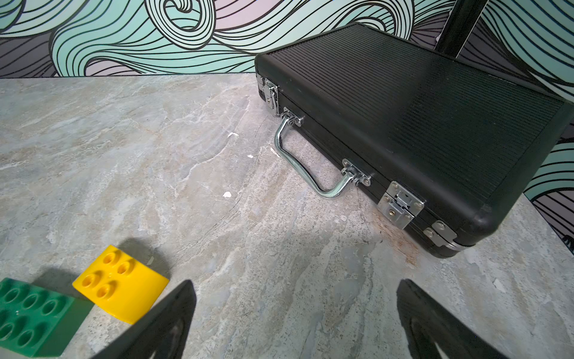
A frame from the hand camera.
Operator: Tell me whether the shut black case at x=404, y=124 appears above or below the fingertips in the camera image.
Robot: above
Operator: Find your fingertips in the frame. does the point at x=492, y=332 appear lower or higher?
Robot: lower
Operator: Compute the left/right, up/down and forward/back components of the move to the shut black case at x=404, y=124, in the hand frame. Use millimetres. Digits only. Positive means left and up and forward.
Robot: (-104, 44, 130)
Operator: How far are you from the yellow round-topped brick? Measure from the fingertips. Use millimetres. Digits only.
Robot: 141
